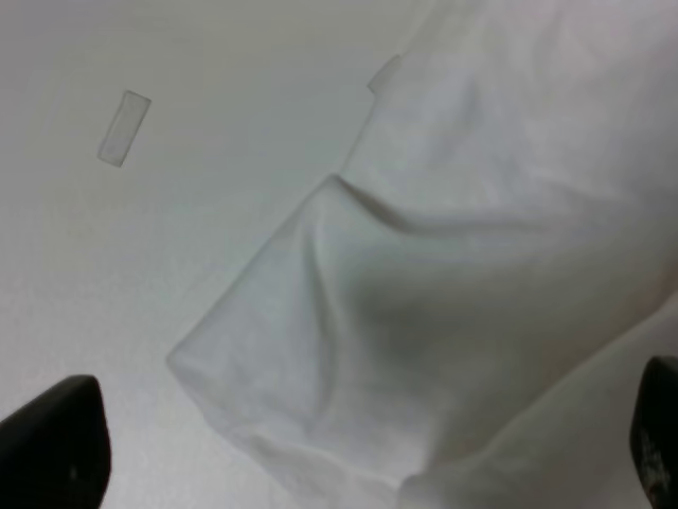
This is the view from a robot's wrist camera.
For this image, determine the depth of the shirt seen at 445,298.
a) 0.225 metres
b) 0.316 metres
a
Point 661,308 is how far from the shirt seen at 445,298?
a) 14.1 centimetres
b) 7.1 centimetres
b
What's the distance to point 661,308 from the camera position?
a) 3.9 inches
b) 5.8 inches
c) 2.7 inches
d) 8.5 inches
d
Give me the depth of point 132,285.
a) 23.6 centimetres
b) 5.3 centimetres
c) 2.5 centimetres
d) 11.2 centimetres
a
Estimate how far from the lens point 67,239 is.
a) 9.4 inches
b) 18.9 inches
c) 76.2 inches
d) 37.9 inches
a
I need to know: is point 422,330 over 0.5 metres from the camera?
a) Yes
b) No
b
